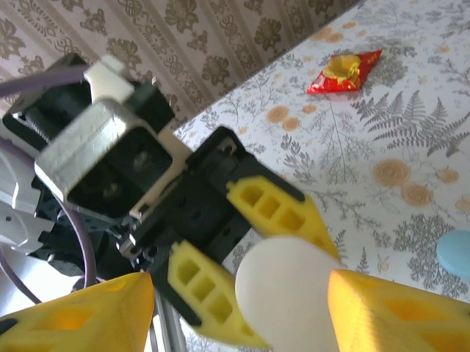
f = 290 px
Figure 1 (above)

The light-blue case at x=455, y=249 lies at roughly 10.0 in from the camera.
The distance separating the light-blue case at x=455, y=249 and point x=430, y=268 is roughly 1.3 in.
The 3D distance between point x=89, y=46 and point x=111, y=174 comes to 21.0 in.
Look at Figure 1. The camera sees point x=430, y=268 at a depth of 10.8 in.
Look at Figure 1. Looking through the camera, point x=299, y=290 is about 4.4 in away.
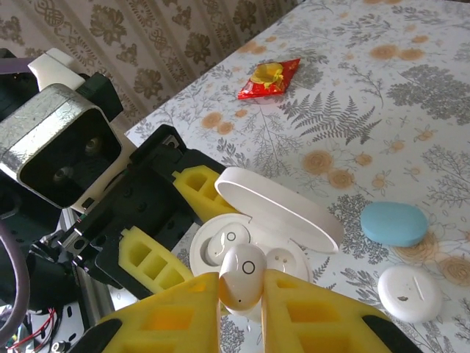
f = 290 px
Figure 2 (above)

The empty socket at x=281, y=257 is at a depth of 5.1 in.
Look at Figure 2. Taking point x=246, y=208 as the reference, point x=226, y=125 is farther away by 13.9 in.
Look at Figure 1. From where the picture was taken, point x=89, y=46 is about 20.8 in away.
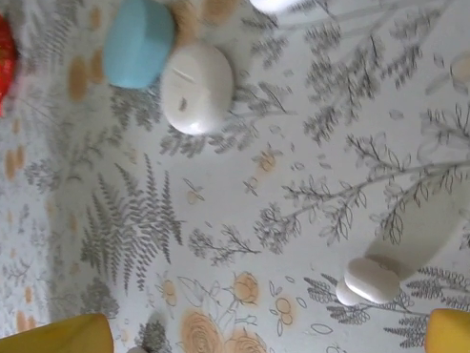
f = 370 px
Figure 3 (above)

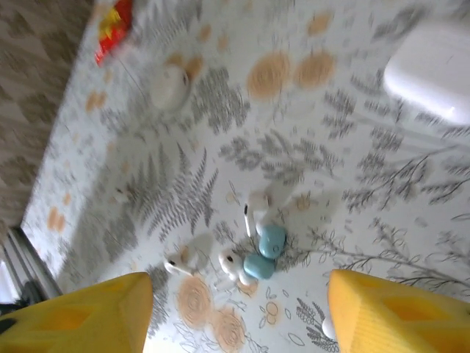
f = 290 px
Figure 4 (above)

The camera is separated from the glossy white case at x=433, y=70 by 5.5 in.
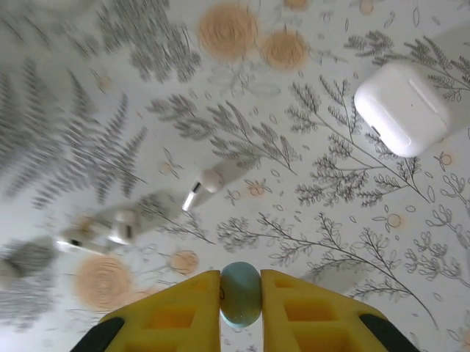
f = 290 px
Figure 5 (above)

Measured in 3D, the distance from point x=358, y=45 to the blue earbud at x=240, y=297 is 7.4 in.
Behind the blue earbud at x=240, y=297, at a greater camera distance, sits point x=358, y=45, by 4.4 in.
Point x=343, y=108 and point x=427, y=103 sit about 1.9 in from each other.
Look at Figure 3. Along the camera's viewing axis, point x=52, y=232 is 15.7 in out.
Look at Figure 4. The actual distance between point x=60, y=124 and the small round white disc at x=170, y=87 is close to 14.9 in.
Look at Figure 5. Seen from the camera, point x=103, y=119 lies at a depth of 7.8 in.
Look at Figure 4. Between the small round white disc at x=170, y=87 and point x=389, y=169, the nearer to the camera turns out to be point x=389, y=169.
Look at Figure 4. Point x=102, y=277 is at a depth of 13.1 in.
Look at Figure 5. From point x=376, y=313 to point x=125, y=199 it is 6.8 in.
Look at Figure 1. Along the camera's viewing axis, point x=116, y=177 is 4.5 in out.
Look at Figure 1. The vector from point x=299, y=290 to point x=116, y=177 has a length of 3.3 in.
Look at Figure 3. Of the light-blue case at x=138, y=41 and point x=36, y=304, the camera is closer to the light-blue case at x=138, y=41.
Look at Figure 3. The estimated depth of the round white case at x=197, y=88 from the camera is 7.6 in.
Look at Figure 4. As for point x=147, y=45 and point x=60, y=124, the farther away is point x=60, y=124.
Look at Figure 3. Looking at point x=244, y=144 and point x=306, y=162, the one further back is point x=244, y=144.
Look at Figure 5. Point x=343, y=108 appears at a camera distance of 7.7 in.
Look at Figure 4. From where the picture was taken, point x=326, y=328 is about 6.4 in away.
